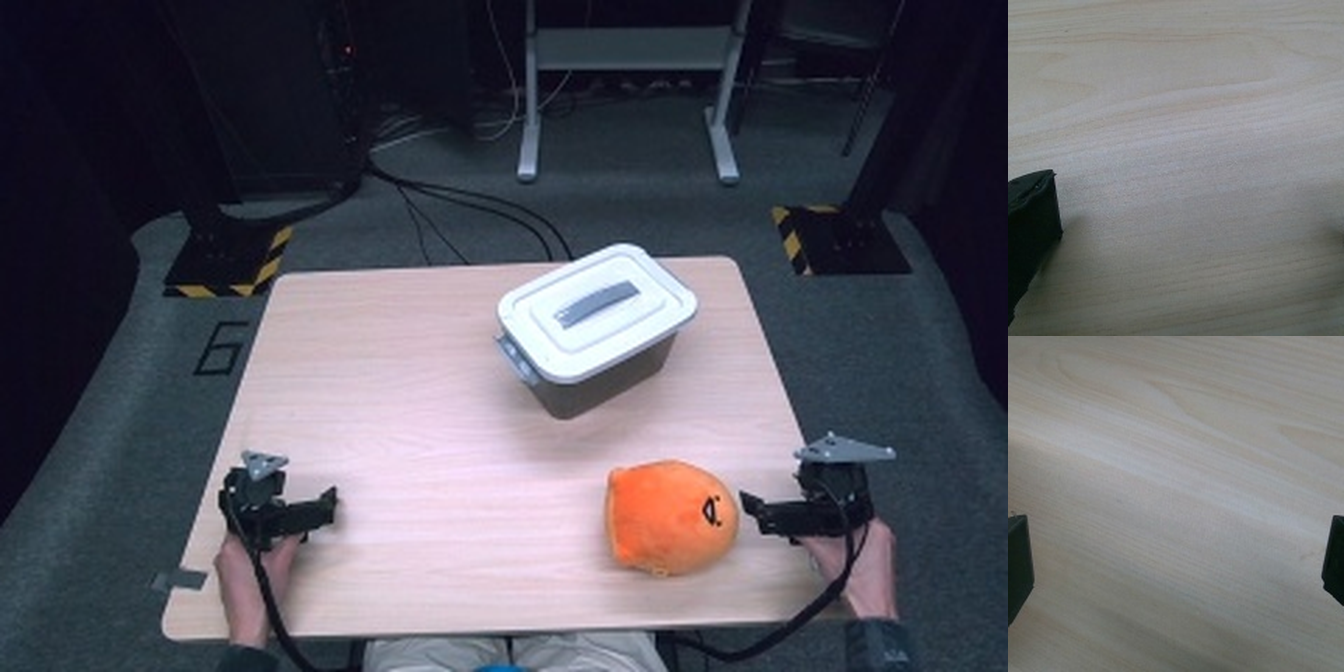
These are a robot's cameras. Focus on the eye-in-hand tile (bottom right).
In this image, the point at (1064, 441) is behind the point at (1108, 599) by roughly 3.8 cm.
In this image, the point at (1169, 356) is behind the point at (1096, 515) by roughly 5.9 cm.
The distance between the lens and the point at (1012, 403) is 18.4 cm.
